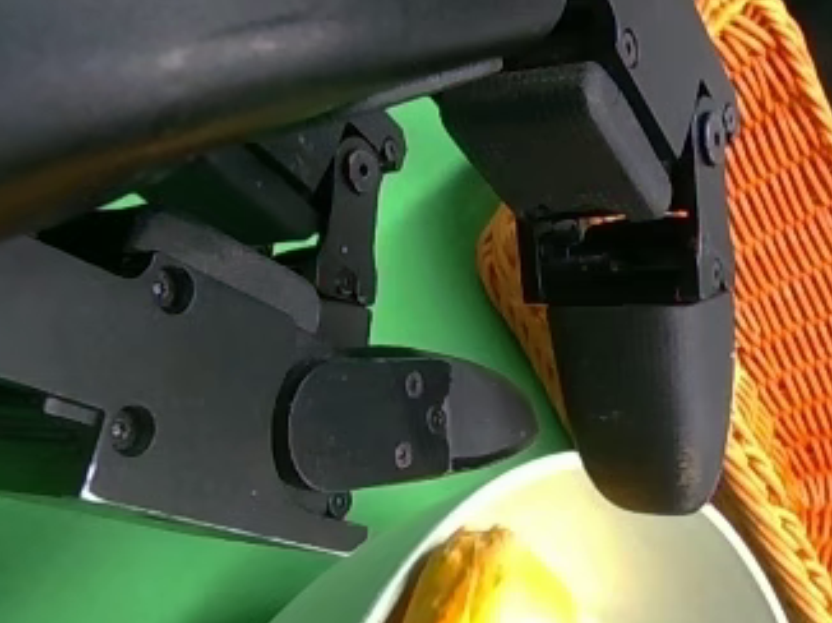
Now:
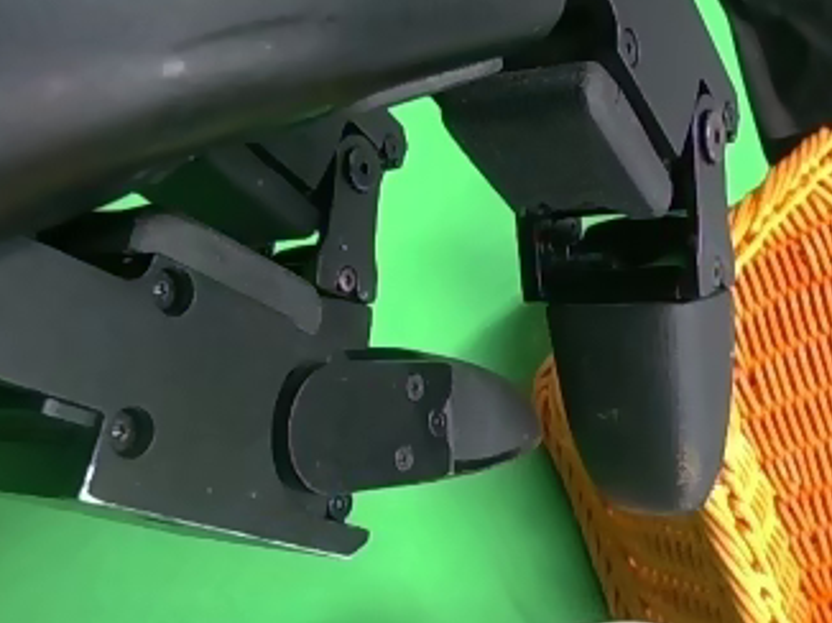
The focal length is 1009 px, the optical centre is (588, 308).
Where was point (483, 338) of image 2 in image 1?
[420, 209]
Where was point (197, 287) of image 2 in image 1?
on the gripper
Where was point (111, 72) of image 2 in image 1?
on the gripper
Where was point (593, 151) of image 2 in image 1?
on the gripper
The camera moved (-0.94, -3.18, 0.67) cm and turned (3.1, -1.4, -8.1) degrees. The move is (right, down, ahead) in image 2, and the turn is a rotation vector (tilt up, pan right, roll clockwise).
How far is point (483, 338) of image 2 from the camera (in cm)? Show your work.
In image 1: (420, 209)
Lens distortion: small
With the camera's turn undone = (420, 209) rotated by (-3.1, 1.4, 8.1) degrees = (457, 243)
Shift in y = 243 − 338 = -95 px
Pixels from centre = 243 − 308 = -65 px
Depth = (focal length × move down − pixels from centre × move ahead) ÷ shift = (1009 × (-3.18) − (-65) × 0.67) ÷ (-95) = (-3208.62 − (-43.55)) ÷ (-95) = -3165.07 ÷ (-95) = 33.3 cm
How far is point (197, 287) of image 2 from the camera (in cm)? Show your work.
In image 1: it moves with the camera, so can't triangulate
Depth by eye ≈ 9.2 cm
